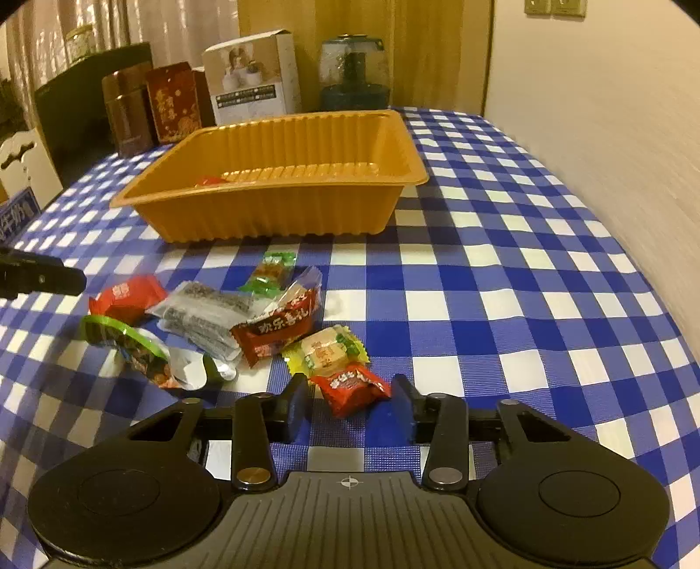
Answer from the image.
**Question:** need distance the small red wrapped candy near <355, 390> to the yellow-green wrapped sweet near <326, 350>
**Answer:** about 0.034m

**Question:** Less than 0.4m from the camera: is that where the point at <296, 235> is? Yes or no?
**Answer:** yes

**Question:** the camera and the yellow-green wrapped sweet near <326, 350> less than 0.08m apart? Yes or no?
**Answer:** no

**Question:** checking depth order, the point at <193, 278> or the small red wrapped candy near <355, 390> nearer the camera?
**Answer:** the small red wrapped candy near <355, 390>

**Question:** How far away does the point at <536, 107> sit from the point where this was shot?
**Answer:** about 0.391m

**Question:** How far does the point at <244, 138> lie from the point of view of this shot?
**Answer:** about 0.368m

